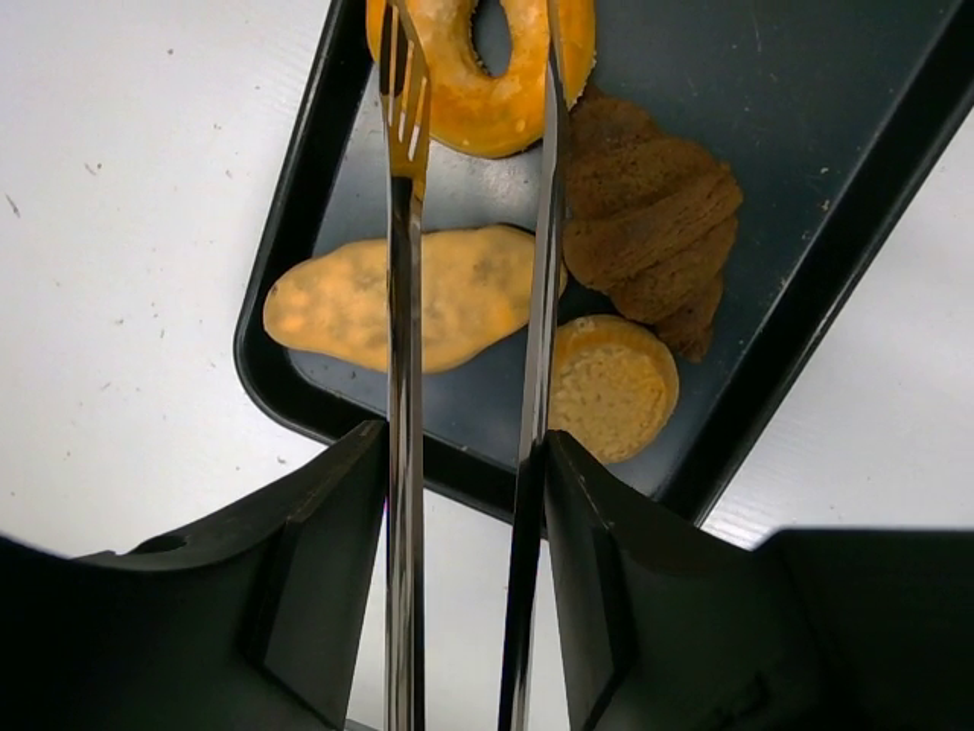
If this photo were rotated a quarter turn counterclockwise, would the small round tan bun located at column 617, row 389 end up above or below the long tan loaf located at column 335, row 305?
Answer: above
Sweeping a sheet leftward across the whole view, which ends up covered first: the small round tan bun located at column 617, row 389 or the long tan loaf located at column 335, row 305?
Answer: the small round tan bun
Which of the ridged brown pastry located at column 655, row 213 or the small round tan bun located at column 617, row 389 leaves more empty space between itself and the top of the image?
Answer: the small round tan bun
Taking x to grow rightward, would the offset dx = x_object - x_centre for the black rectangular tray located at column 807, row 107 be negative or positive?
Answer: positive
